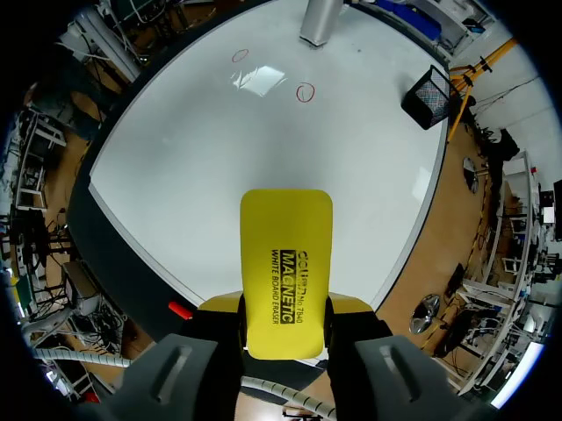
Query: Is the yellow eraser at (287, 254) more than 50 mm from where the picture was taken? Answer yes or no.
Result: Yes
Query: Of the point at (395, 210) and the point at (290, 237), which has the smaller depth?
Result: The point at (290, 237)
Query: Relative to the camera, is the point at (312, 247) nearer than the point at (270, 67)? Answer yes or no.
Result: Yes
Query: So how far is the point at (185, 290) from the yellow eraser at (287, 254)? Answer in mm.
Result: About 214 mm
Query: Looking at this photo, what's the depth of the point at (185, 290)? Answer in mm.
Result: About 222 mm
